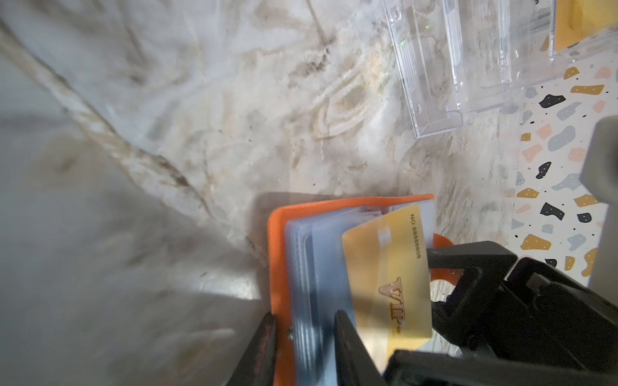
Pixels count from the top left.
[request] How far is pixel (270,36) from pixel (352,158)?
A. 190 millimeters
B. 70 millimeters
C. 115 millimeters
[reply] B
[request] So how far away from us is pixel (343,354) in this picture?
A. 107 millimeters
B. 72 millimeters
[reply] B
[request] Could you figure out which of pixel (187,263) and pixel (352,158) is farther away?
A. pixel (187,263)
B. pixel (352,158)
[reply] B
